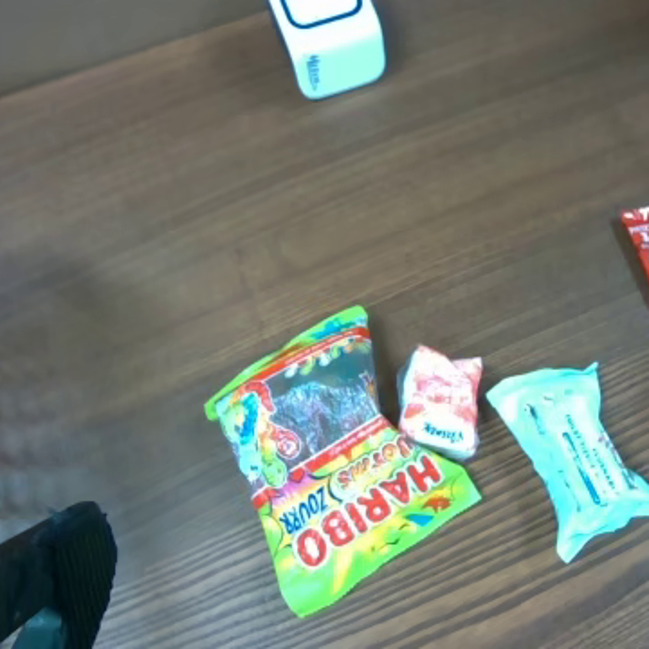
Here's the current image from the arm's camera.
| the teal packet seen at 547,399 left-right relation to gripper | right |
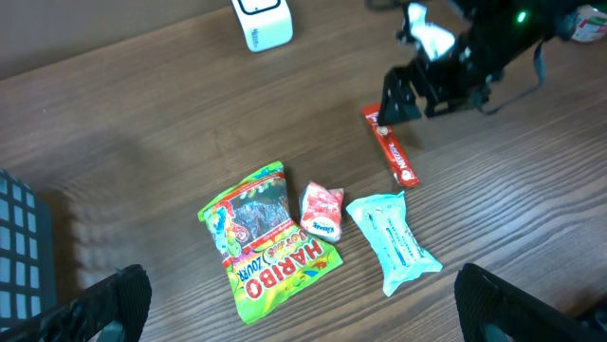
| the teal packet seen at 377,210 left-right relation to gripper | right |
